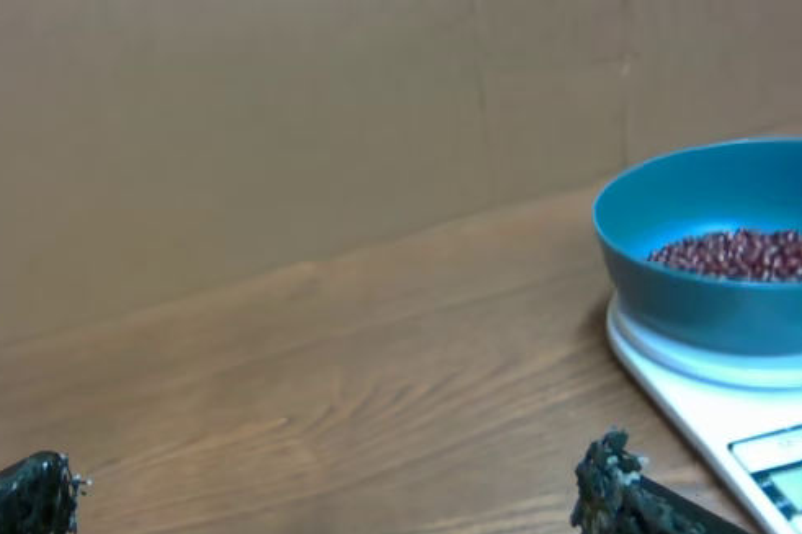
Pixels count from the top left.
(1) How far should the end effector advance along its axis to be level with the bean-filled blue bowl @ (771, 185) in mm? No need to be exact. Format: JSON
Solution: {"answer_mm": 282}
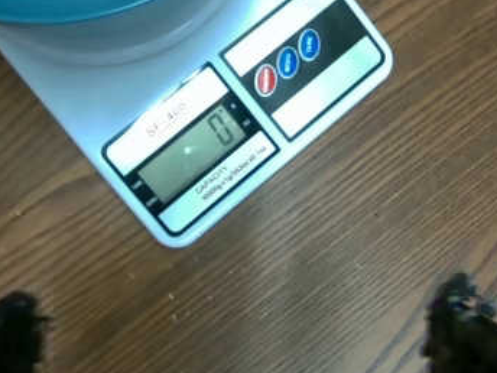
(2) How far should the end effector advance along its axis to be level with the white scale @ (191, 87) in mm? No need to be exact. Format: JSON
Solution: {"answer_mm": 145}
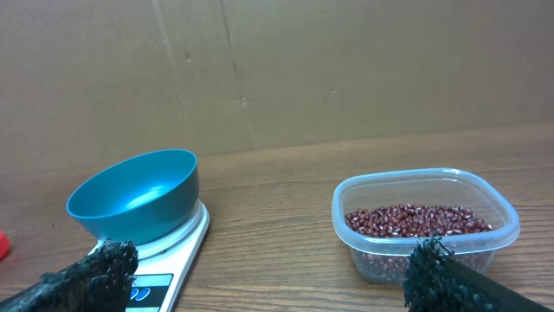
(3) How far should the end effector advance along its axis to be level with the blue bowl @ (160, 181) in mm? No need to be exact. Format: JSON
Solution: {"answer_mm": 323}
